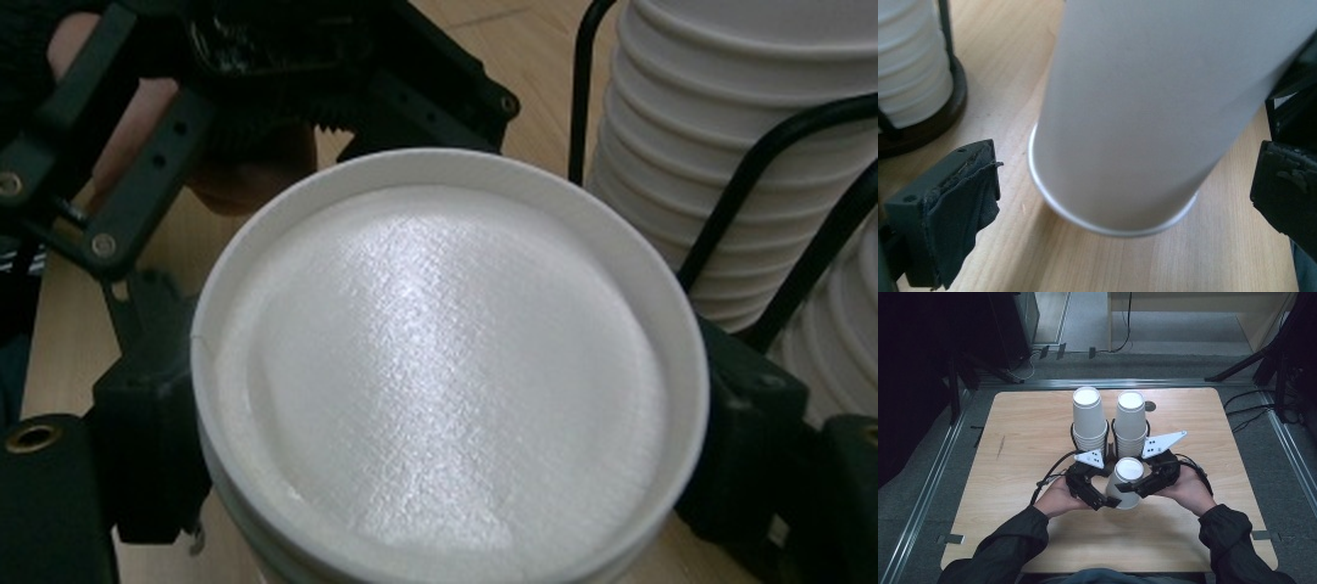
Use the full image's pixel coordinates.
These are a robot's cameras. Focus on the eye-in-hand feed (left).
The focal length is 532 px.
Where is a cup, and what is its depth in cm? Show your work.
Pixel: (448, 392)
Endpoints: (191, 366), (706, 366)
Apparent size = 706 - 191 = 515 px
Real size ≈ 7.3 cm
Distance = focal length × real size / apparent size = 532 × 7.3 / 515 = 7.5 cm
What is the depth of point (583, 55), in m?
0.20
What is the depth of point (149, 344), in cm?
8.1
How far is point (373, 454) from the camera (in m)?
0.07
